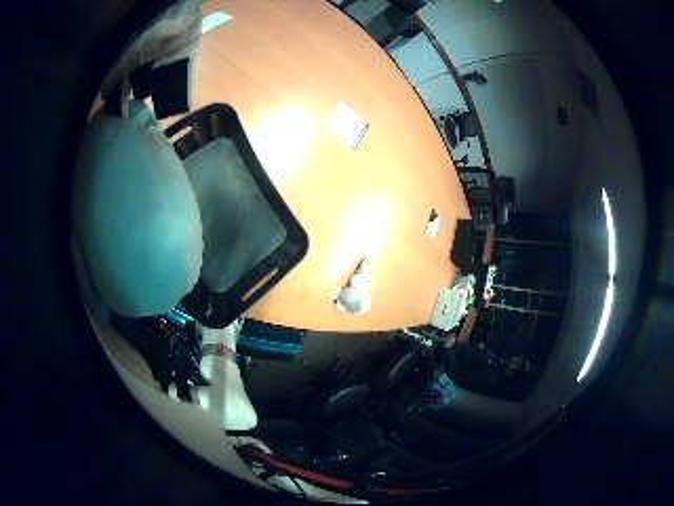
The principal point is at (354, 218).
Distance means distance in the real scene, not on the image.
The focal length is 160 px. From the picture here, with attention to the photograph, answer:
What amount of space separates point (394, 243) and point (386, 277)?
163mm

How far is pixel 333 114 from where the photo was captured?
49.4cm

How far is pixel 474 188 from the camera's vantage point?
2.814 meters

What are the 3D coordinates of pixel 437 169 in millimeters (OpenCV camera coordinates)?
(578, -319, 1001)

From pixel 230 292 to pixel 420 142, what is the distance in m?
1.095

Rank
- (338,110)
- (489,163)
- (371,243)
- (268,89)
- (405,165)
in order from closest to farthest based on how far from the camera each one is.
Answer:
(268,89)
(338,110)
(371,243)
(405,165)
(489,163)

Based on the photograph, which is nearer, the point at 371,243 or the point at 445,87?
the point at 371,243

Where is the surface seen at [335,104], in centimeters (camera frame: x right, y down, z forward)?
(-6.9, -40.4, 49.7)

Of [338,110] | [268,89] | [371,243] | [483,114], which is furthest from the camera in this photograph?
[483,114]

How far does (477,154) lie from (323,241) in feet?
11.660

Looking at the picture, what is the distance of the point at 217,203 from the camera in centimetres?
30.4

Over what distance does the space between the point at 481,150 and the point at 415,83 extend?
178.7cm

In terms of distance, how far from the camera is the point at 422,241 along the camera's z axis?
0.887 m

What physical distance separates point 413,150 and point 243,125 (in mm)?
802

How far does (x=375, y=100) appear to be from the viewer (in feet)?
2.045

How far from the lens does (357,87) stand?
0.554 meters

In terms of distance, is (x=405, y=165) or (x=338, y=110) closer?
(x=338, y=110)

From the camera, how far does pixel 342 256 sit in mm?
538

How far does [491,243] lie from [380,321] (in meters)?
3.494

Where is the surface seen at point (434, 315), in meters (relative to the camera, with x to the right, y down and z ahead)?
(0.689, 0.859, 1.110)

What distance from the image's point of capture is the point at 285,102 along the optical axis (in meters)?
0.387

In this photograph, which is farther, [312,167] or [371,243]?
[371,243]

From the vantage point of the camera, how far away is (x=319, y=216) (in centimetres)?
48.1
